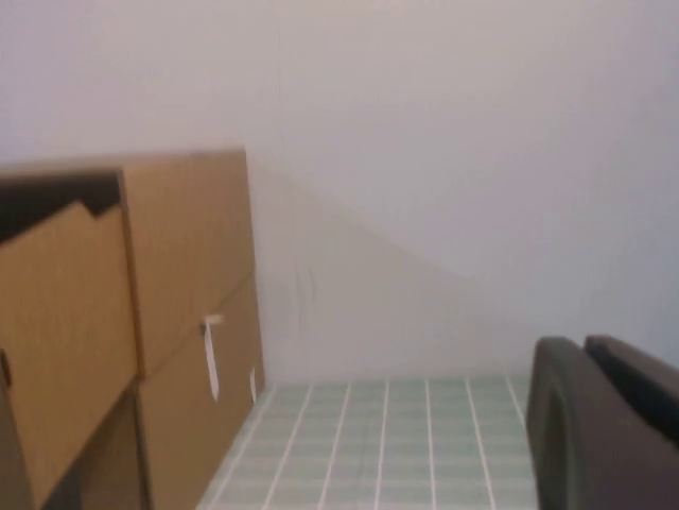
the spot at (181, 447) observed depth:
516 millimeters
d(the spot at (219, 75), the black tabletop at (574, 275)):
not visible
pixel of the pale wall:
(446, 137)
